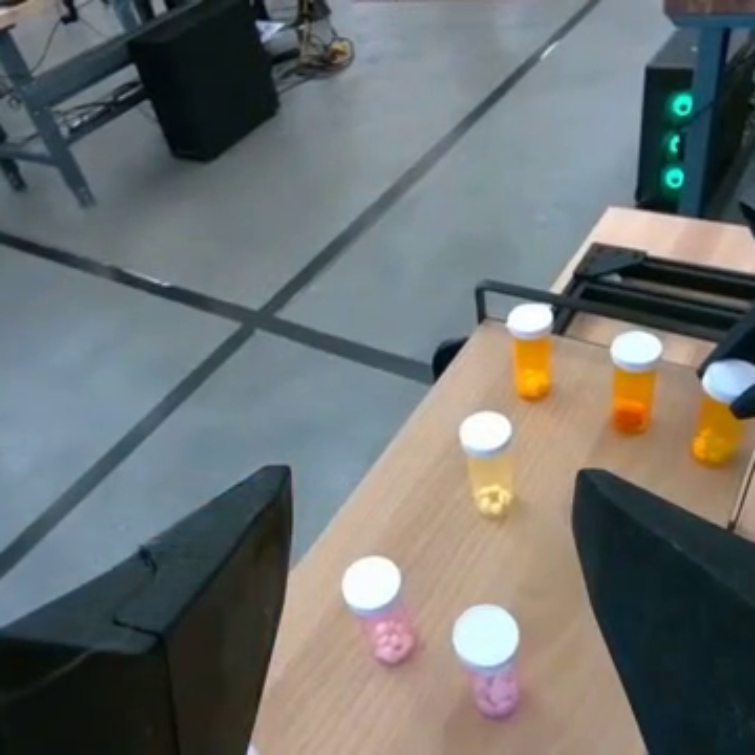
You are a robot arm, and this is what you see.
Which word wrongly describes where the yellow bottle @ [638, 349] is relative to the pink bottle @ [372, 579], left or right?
left
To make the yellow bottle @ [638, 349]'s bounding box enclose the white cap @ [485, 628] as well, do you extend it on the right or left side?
left
